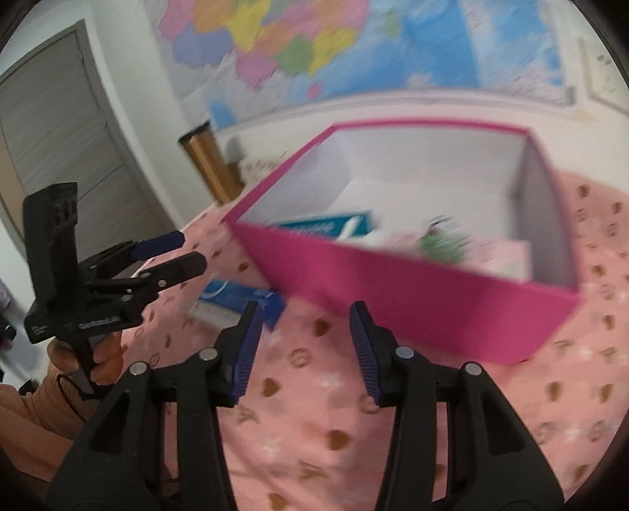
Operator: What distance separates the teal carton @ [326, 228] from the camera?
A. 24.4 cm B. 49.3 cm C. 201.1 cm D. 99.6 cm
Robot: A
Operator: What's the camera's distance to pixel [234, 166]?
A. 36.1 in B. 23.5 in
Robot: B
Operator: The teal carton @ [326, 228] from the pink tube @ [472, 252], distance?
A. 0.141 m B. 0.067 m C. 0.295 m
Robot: A
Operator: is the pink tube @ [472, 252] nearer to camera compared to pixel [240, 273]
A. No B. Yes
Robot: B
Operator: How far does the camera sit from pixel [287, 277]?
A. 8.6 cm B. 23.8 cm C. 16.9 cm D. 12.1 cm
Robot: B
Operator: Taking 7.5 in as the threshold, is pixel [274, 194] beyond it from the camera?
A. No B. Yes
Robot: B
